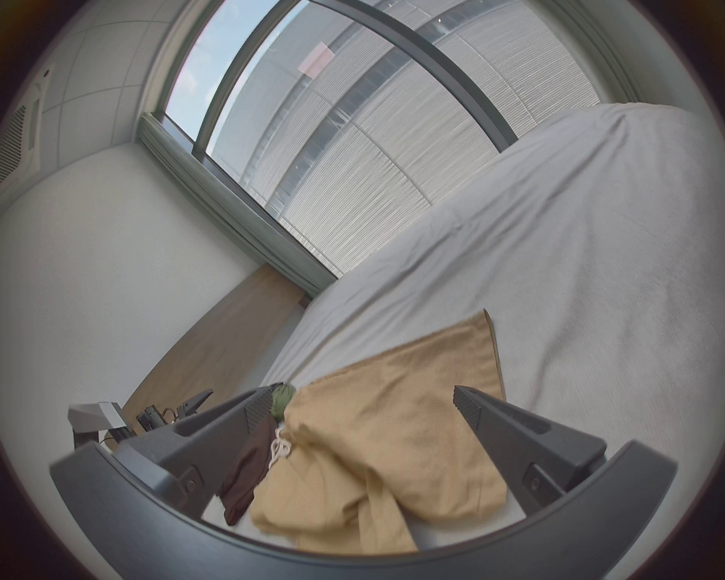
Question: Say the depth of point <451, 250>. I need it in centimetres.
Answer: 43.9

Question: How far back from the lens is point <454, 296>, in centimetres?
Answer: 31.9

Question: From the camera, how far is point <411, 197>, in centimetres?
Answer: 104.7

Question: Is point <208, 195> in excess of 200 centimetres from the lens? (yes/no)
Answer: no

